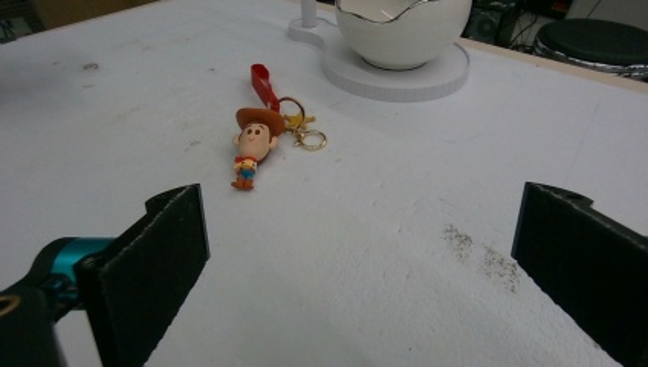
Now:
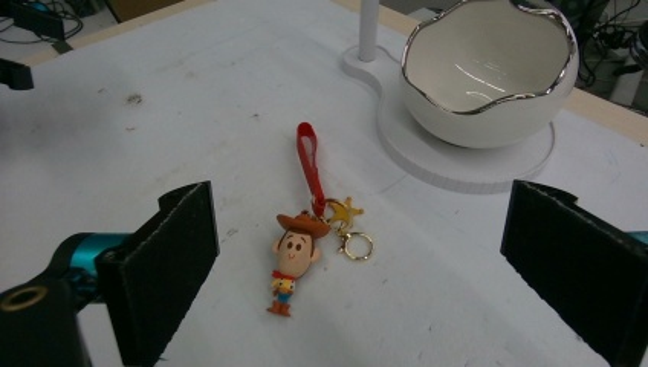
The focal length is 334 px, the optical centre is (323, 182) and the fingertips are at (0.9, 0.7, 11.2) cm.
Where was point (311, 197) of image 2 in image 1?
[265, 105]
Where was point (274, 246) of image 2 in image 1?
[234, 140]
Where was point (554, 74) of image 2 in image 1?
out of view
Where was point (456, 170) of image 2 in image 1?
[392, 83]
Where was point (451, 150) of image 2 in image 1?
[387, 73]
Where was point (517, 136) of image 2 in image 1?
[436, 45]
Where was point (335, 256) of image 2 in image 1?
[292, 149]
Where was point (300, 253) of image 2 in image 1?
[259, 136]
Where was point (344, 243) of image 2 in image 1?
[300, 139]
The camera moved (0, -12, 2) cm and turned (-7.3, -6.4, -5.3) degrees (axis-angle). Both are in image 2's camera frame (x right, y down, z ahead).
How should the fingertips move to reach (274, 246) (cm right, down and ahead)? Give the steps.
Match in image 1: (234, 140)
Lens distortion: small
With the camera's turn undone = (234, 140) rotated by (7.3, 6.4, 5.3) degrees = (277, 91)
Parallax in y = 91 - 246 = -155 px
Pixels from centre = 91 - 182 = -91 px
Depth = (focal length · move down - pixels from centre · move ahead) / parallax = (334 · (-12) - (-91) · 2) / (-155) = (-4008 - (-182)) / (-155) = -3826 / (-155) = 24.7 cm
Right of the camera = (x - centre x) · depth / focal length = (274 - 323) · 24.7 / 334 = -3.6 cm
Down from the camera = (y - centre y) · depth / focal length = (246 - 182) · 24.7 / 334 = 4.7 cm
From the fingertips = (right, down, depth) - fingertips = (-3.6, 4.7, 24.7) - (0.9, 0.7, 11.2) = (-4.5, 4.0, 13.5) cm
Would the fingertips close on that exact spot? no
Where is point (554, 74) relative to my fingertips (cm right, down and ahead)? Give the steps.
Match in image 1: out of view, so can't triangulate
Depth ≈ 26.1 cm
Right of the camera ≈ 18.2 cm
Down from the camera ≈ -8.6 cm
From the fingertips = (right, down, depth) - fingertips = (18.2, -8.6, 26.1) - (0.9, 0.7, 11.2) = (17.3, -9.3, 14.9) cm
Would the fingertips close on that exact spot? no
